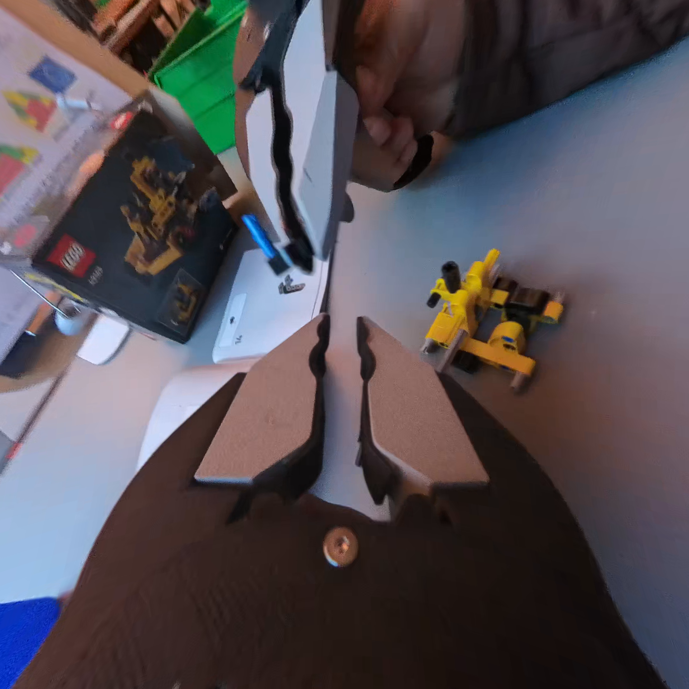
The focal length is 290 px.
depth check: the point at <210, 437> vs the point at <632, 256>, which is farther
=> Of the pair the point at <210, 437> and the point at <632, 256>, the one farther out is the point at <632, 256>.
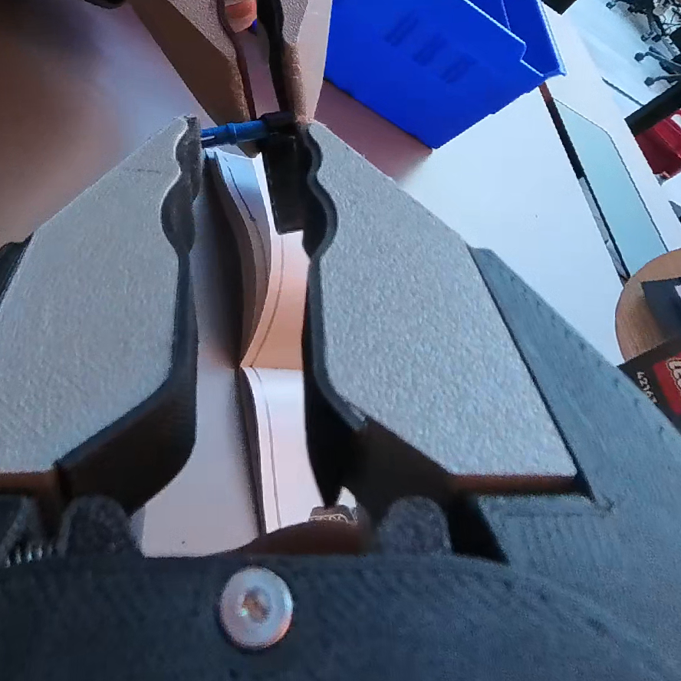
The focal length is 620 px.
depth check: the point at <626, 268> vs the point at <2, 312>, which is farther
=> Of the pair the point at <626, 268> and the point at <2, 312>, the one farther out is the point at <626, 268>.
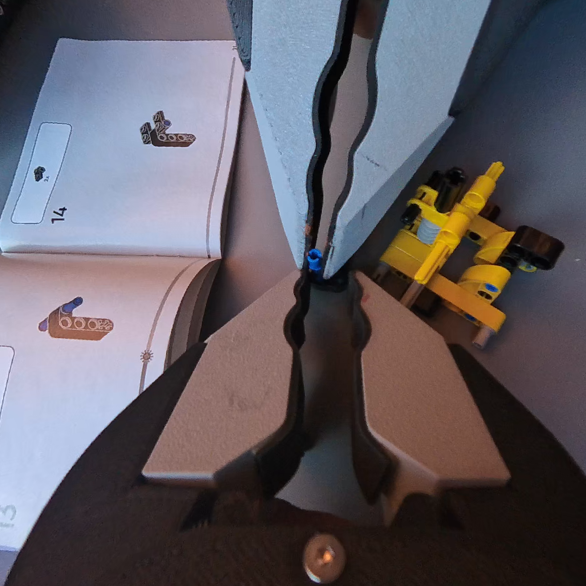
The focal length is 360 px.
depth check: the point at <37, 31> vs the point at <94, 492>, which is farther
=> Of the pair the point at <37, 31> and the point at <94, 492>, the one farther out is the point at <37, 31>.
